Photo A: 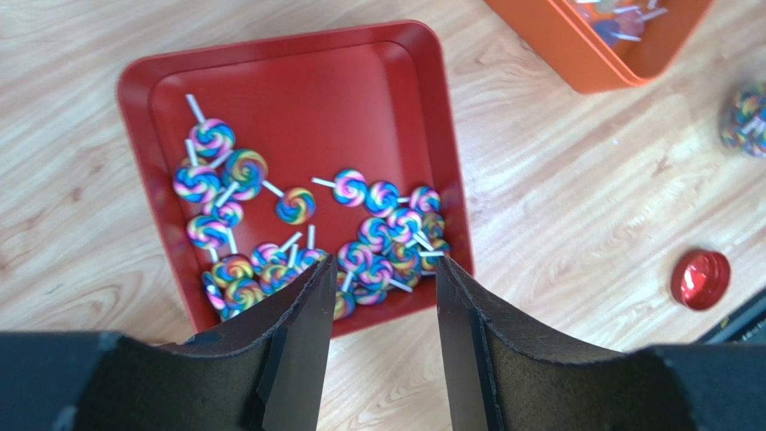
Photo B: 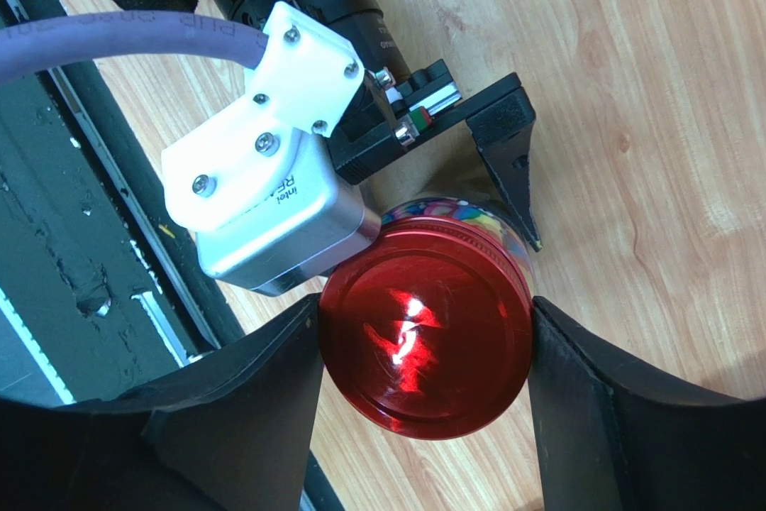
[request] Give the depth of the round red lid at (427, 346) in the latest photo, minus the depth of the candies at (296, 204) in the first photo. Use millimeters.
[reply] -156 millimetres.
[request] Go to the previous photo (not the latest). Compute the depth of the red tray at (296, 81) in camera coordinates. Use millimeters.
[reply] 273 millimetres.
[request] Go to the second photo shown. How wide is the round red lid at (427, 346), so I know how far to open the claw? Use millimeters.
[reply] 67 millimetres.
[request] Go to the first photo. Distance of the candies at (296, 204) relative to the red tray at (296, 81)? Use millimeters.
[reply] 87 millimetres.
